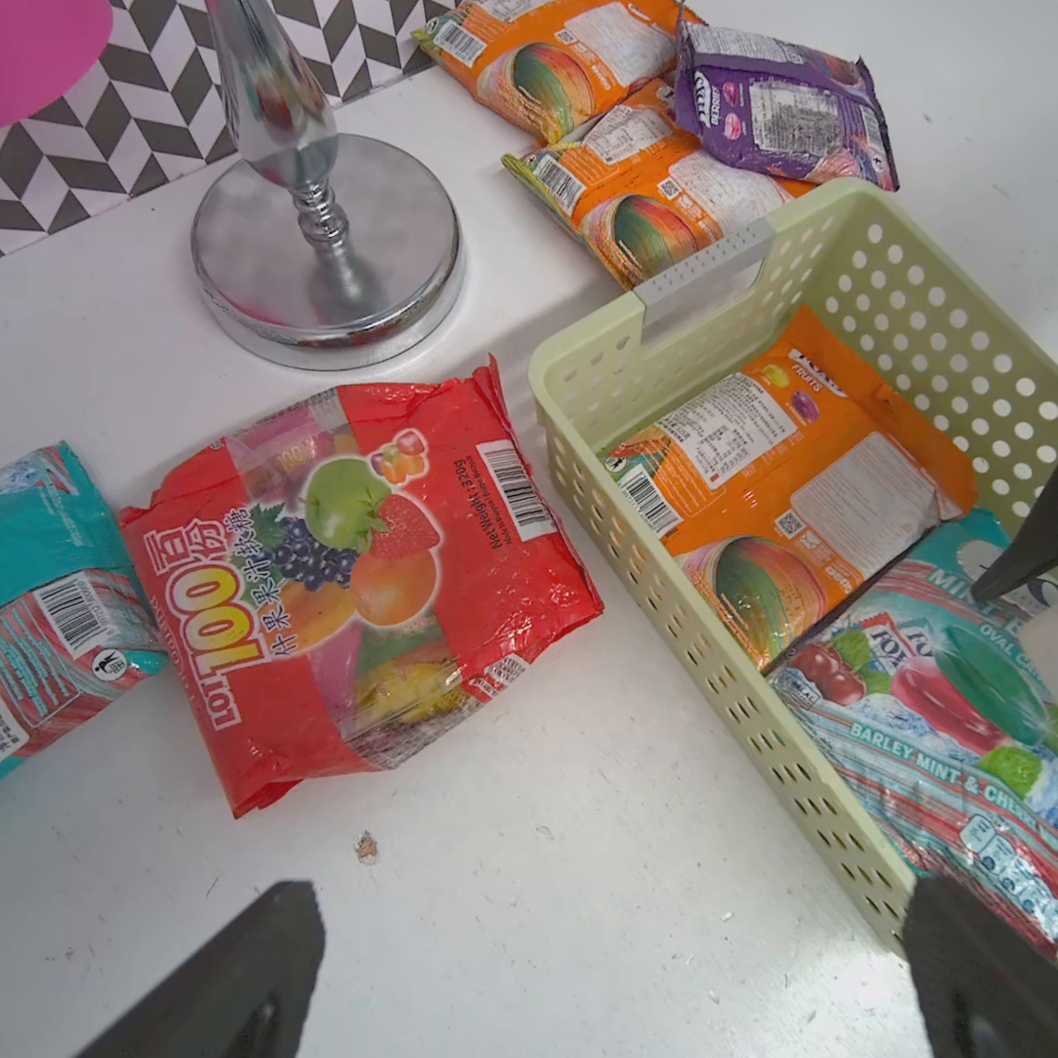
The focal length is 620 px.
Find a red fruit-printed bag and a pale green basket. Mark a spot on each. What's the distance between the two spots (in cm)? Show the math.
Red fruit-printed bag: pixel (360, 569), depth ≈ 25.5 cm
Pale green basket: pixel (836, 254), depth ≈ 34.1 cm
Difference across the image ≈ 27.9 cm
Depth difference = 34.1 - 25.5 = 8.6 cm
Straight-line distance = √(difference across the image² + depth difference²) = √(27.9² + 8.6²) = 29.2 cm
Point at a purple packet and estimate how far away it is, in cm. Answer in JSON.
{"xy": [780, 106], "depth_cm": 39.9}
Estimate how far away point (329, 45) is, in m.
0.40
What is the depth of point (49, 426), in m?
0.33
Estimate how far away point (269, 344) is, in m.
0.34
